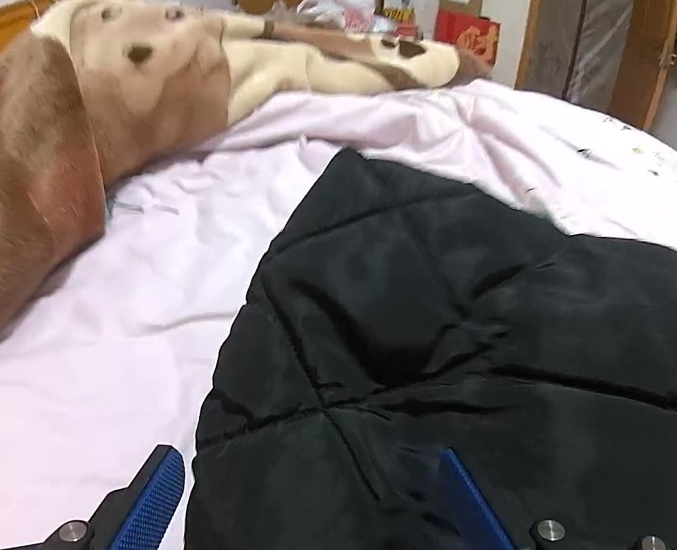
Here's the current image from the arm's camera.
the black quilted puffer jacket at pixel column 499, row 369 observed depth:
18.1 cm
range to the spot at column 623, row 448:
15.3 cm
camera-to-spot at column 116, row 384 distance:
25.3 cm
